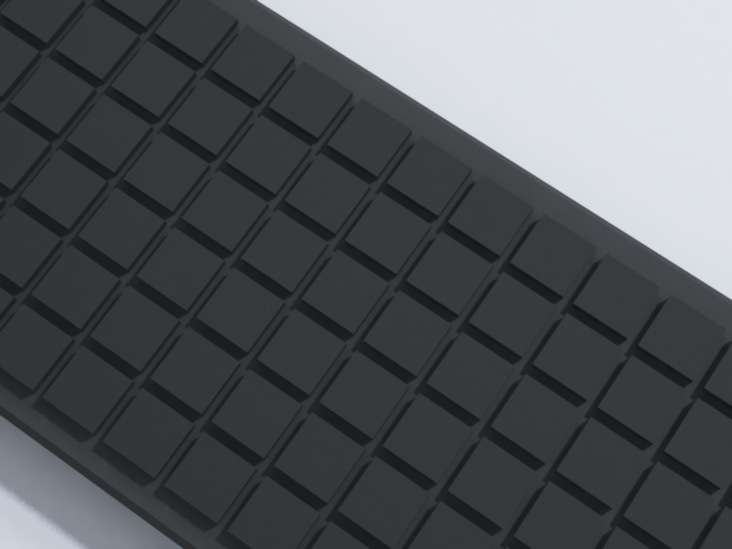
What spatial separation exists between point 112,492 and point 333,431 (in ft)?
0.184

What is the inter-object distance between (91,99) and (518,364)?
133mm

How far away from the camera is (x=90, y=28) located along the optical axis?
34.7 centimetres

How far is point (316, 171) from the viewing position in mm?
334

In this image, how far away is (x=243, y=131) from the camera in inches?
13.43

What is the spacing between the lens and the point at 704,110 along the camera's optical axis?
1.171ft

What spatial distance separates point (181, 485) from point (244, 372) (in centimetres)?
3.2

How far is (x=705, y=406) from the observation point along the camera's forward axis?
0.316m

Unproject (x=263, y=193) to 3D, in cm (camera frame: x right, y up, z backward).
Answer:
(-2.7, 2.1, -33.6)

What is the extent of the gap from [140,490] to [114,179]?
0.268ft

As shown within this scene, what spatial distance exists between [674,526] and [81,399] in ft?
0.483

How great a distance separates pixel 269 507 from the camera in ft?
1.015

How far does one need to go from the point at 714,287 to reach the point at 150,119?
0.514 feet

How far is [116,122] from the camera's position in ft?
1.111

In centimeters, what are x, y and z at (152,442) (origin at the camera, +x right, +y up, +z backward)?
(-5.2, -4.1, -31.4)

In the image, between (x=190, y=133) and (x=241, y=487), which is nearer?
(x=241, y=487)

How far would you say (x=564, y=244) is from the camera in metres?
0.328

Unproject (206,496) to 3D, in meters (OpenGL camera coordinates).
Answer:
(-0.038, -0.054, -0.310)

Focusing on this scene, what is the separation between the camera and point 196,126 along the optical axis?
0.338 m
